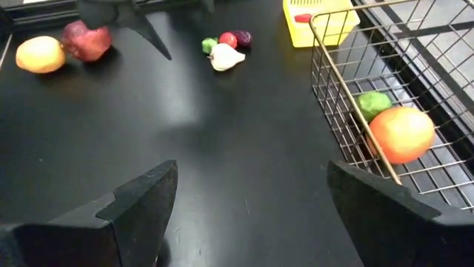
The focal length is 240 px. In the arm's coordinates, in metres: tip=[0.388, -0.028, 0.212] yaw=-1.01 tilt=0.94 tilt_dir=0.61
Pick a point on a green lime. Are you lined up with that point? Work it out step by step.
Green lime: at (374, 102)
Going straight down, the gripper lands at: (255, 246)
Offset right in the image ≈ 0.174 m
Offset up in the image ≈ 0.177 m
Image right, in the arm's axes = (cos(yaw), sin(yaw)) = (cos(-1.01), sin(-1.01)) = (0.532, -0.847)
Image up, in the arm's axes = (-sin(yaw), cos(yaw)) = (0.847, 0.532)
Move = offset right * image right + offset up * image up = 0.174 * (0.532, -0.847) + 0.177 * (0.847, 0.532) = (0.242, -0.053) m
Target = tip + move = (0.388, -0.028) + (0.242, -0.053) = (0.630, -0.081) m
Length of the move = sqrt(0.242^2 + (-0.053)^2) = 0.248 m
Lined up (within 0.02 m)? 0.248 >= 0.02, so no
